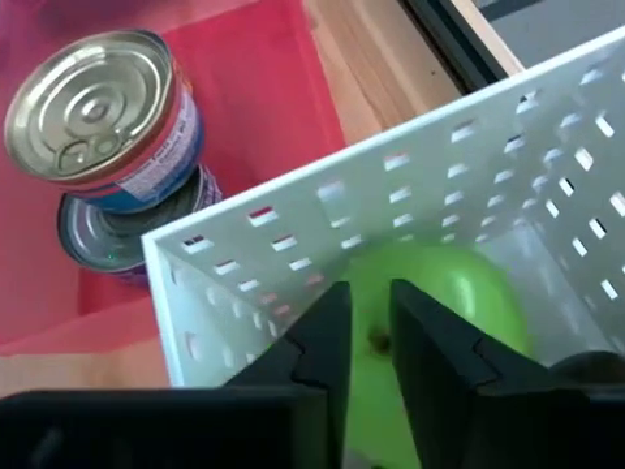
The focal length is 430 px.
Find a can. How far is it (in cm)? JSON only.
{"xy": [103, 129], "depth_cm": 19.0}
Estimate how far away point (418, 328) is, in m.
0.081
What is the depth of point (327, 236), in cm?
13.7
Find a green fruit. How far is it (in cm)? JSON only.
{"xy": [448, 271], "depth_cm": 12.5}
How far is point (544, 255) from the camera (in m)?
0.203
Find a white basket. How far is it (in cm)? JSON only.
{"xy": [587, 180], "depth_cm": 15.1}
